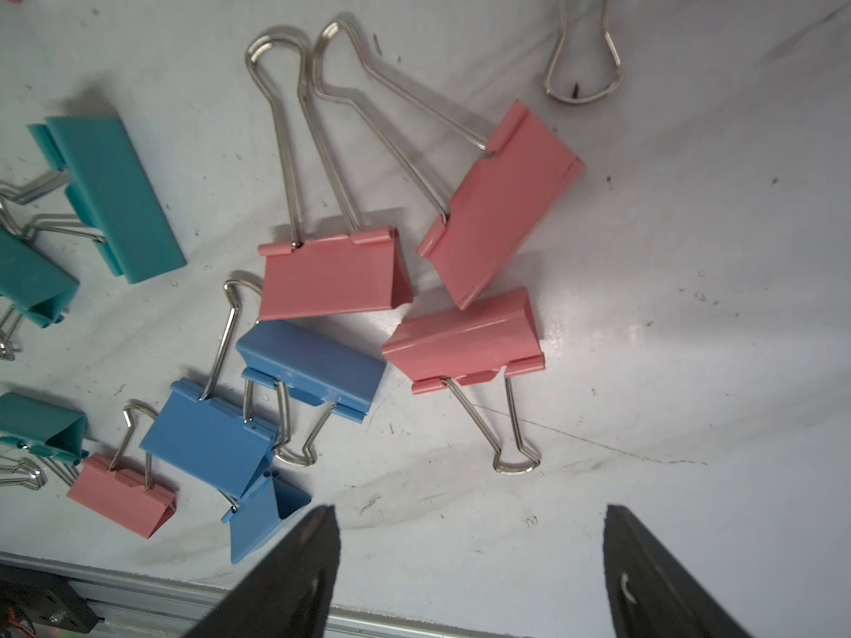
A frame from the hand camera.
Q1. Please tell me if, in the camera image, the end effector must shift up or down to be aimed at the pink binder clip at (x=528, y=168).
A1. Up

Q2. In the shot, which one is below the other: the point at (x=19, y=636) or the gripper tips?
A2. The point at (x=19, y=636)

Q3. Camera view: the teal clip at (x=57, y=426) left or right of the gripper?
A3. Left

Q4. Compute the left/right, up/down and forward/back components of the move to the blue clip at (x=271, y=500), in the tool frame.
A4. Left 3.9 inches, down 2.6 inches, forward 2.3 inches

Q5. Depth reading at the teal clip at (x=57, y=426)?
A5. 7.5 inches

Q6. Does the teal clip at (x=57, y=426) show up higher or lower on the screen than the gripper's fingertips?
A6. Higher

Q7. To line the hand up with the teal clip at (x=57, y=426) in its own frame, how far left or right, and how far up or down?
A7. Left 8.7 inches, down 1.7 inches

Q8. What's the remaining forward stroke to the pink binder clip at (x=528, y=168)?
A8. 1.6 inches

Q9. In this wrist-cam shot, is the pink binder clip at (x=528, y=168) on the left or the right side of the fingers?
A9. Right

